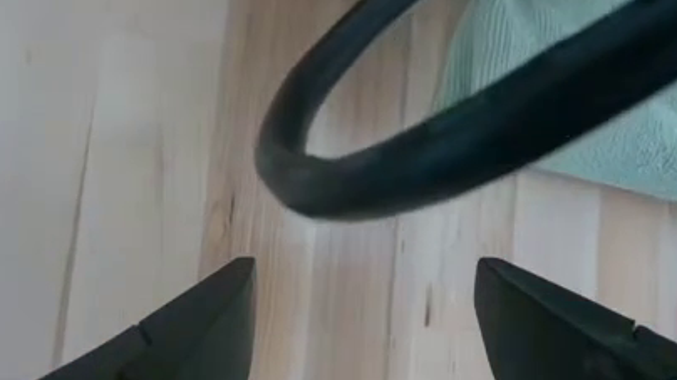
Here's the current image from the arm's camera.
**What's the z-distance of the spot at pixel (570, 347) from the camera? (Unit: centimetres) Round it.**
It's 7 cm away.

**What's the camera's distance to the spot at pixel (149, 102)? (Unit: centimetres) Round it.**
Roughly 20 cm from the viewpoint.

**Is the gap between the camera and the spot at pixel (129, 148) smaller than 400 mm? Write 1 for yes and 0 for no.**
1

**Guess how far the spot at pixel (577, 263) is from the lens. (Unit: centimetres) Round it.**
About 25 cm from the camera.

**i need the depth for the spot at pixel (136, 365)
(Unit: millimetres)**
Depth: 62 mm.

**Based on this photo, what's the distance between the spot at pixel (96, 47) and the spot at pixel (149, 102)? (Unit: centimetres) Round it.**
approx 3 cm

